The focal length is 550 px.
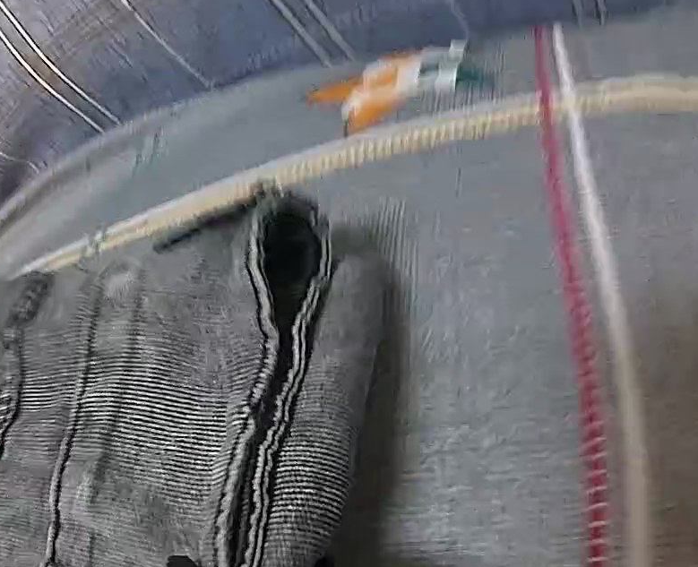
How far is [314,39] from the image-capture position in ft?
1.059

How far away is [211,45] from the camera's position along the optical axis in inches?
12.93

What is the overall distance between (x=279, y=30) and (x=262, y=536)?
305 mm

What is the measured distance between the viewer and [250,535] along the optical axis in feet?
0.343

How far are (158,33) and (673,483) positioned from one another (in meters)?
0.357

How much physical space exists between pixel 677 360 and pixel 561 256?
42mm

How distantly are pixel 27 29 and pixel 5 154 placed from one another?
0.116 m

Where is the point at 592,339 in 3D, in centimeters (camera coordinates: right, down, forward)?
(5.8, 1.0, 12.2)

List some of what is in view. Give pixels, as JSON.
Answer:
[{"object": "pants", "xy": [127, 424]}]

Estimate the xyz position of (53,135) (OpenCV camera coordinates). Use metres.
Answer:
(-0.214, -0.124, 0.368)

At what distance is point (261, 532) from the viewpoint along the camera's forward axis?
10.5 cm

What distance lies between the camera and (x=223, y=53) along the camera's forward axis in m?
0.332

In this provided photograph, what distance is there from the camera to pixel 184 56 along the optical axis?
334 millimetres

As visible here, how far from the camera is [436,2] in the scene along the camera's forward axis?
0.980ft

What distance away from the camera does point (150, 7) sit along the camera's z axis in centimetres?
30.9
